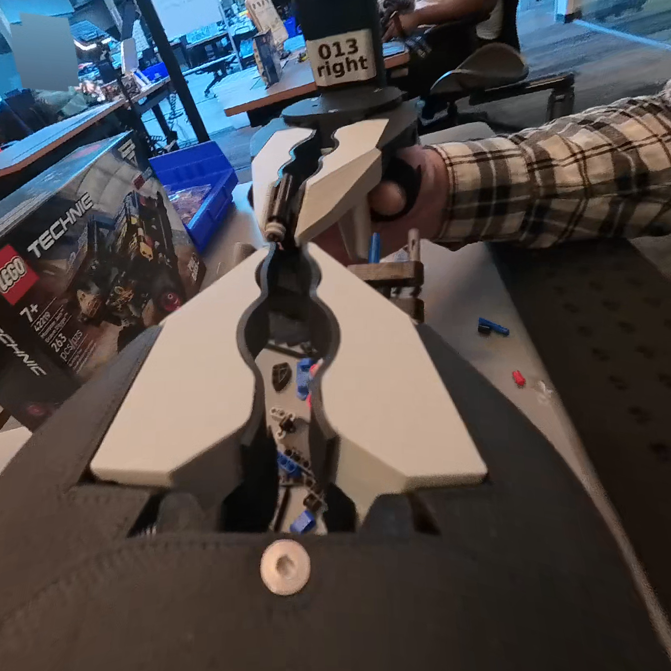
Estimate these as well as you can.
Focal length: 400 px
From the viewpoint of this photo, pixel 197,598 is 4.9 cm away.
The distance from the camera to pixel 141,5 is 113.8 cm.
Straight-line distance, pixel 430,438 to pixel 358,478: 1.4 cm.
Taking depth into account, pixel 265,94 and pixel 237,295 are 173.0 cm apart.
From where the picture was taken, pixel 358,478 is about 7.2 cm away.
